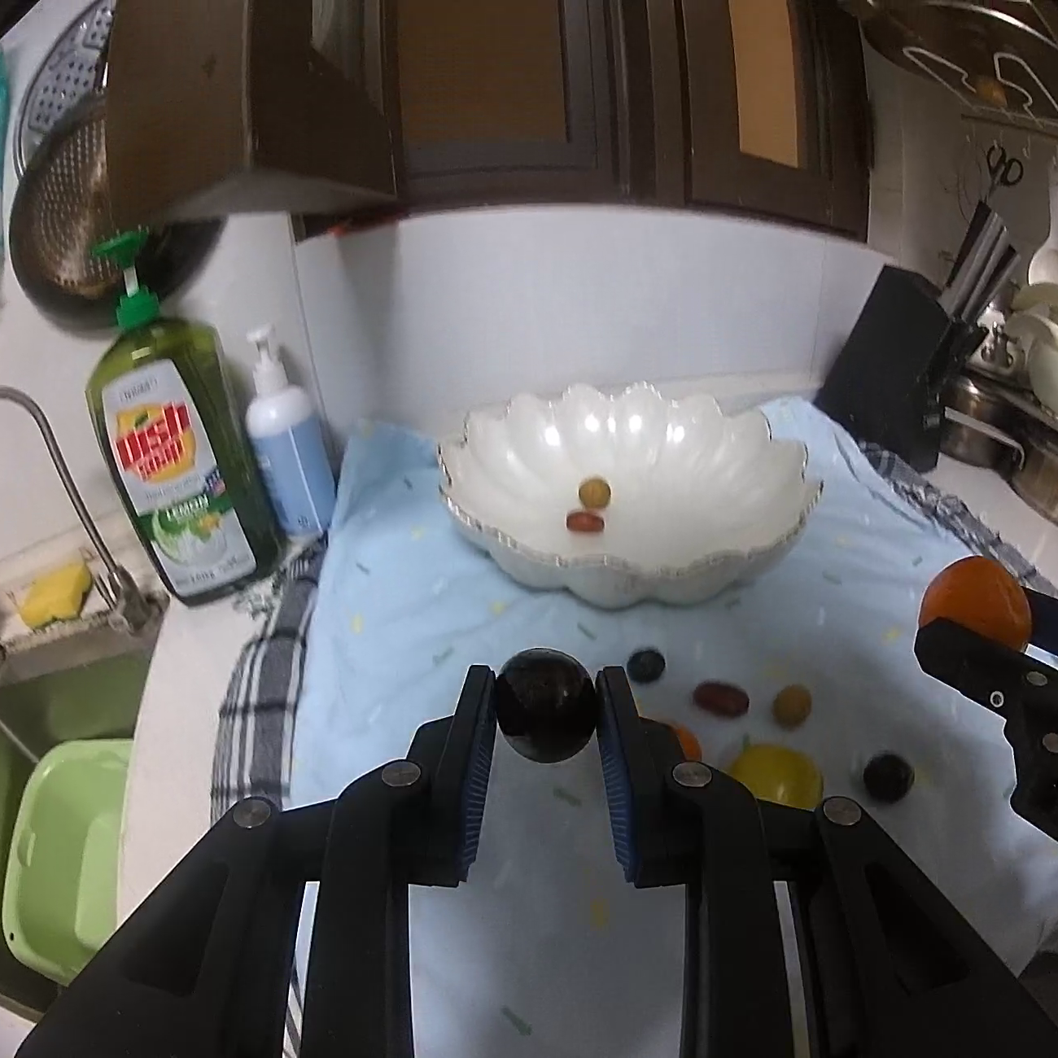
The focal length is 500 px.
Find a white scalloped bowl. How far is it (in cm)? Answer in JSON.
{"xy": [763, 481], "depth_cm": 38.0}
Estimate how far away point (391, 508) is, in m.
0.425
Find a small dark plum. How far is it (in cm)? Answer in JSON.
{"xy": [545, 705], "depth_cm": 10.9}
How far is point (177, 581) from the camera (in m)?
0.319
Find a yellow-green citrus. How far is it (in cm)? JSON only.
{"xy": [776, 774], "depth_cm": 18.1}
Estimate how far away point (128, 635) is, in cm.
33.2
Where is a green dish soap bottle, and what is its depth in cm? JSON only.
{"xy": [173, 456], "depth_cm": 27.0}
